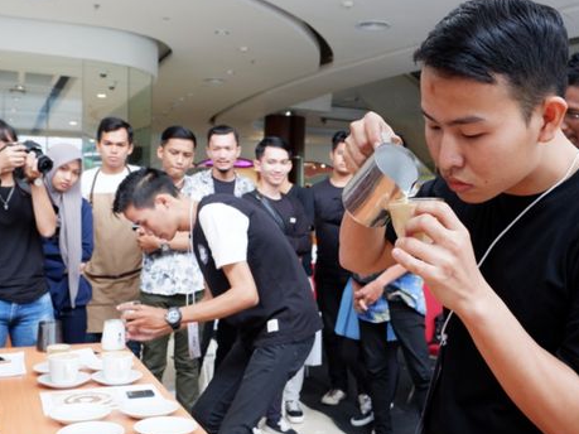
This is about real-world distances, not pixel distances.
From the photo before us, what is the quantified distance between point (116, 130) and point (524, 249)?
316 centimetres

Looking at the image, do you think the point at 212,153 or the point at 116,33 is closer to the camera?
the point at 212,153

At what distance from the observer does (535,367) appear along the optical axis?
2.45 feet

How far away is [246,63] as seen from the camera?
29.8ft

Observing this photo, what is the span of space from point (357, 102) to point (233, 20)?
804 cm

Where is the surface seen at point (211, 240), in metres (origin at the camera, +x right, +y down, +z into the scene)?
(-0.27, 0.08, 2.19)

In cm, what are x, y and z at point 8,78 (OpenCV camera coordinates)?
(-318, -156, 742)

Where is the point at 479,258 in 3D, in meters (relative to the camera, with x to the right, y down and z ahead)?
(0.30, 0.06, 1.00)

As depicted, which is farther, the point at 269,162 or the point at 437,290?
the point at 269,162

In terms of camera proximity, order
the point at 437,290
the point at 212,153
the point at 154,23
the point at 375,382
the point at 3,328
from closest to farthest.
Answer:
the point at 437,290, the point at 3,328, the point at 375,382, the point at 212,153, the point at 154,23

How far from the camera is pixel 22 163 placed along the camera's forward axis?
113 inches

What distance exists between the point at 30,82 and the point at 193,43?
196cm

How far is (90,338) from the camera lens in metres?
3.58

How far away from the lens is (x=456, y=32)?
2.67 ft

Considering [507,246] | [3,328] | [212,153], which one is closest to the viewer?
[507,246]

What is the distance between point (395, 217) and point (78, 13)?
674cm

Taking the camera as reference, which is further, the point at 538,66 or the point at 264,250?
the point at 264,250

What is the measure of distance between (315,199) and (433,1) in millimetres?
3041

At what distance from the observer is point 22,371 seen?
2.10 metres

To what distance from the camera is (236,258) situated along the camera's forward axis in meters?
2.16

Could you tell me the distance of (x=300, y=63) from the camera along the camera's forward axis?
29.2ft

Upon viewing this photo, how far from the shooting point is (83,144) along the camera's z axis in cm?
766

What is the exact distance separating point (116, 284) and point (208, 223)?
1633 millimetres
